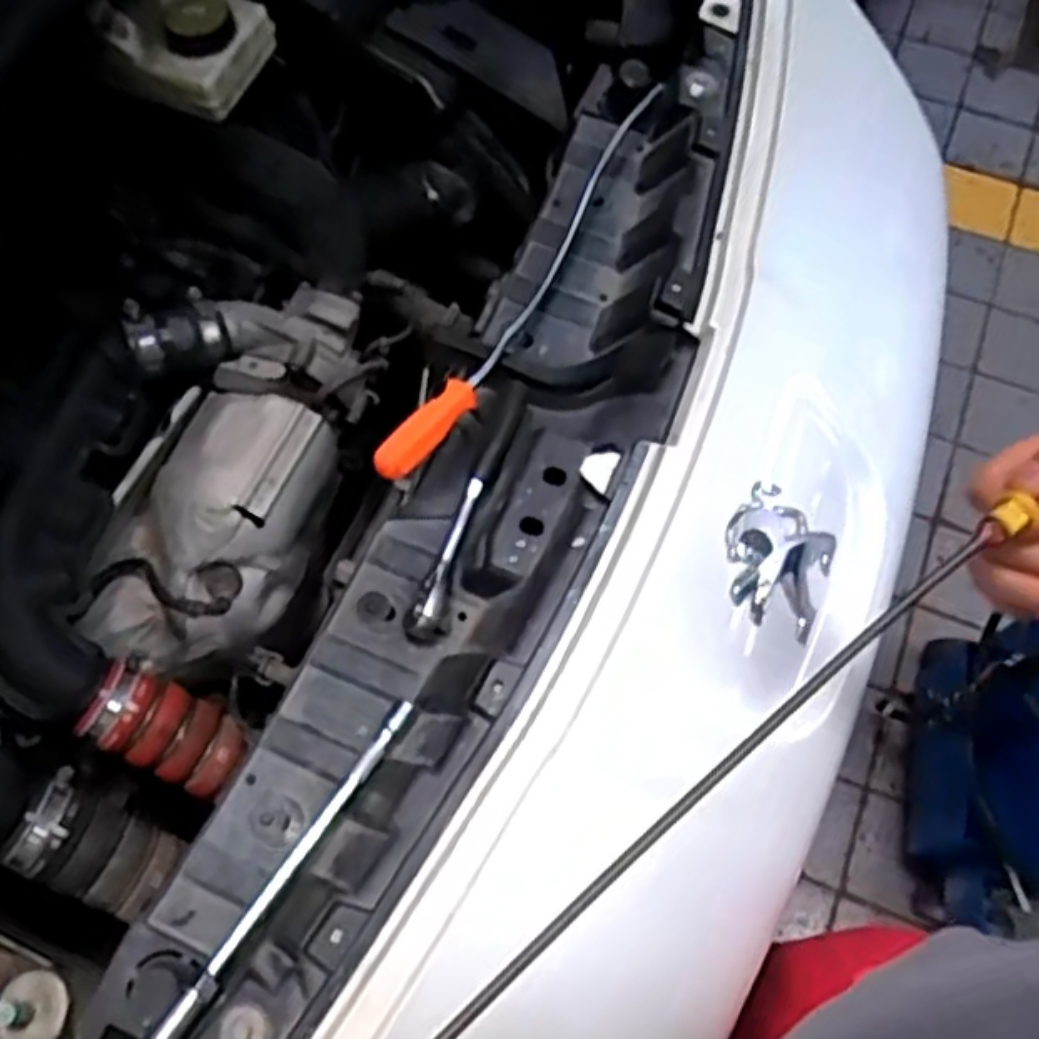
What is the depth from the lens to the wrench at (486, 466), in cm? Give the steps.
Edge pixels: (515, 382), (417, 642)
Physical size across the line of sight ≈ 19.3 cm
Size in the image = √((515 - 417)² + (642 - 382)²) = 278 px
Focal length ≈ 970 px
Depth = focal length × physical size / size in the image = 970 × 19.3 / 278 = 67.3 cm
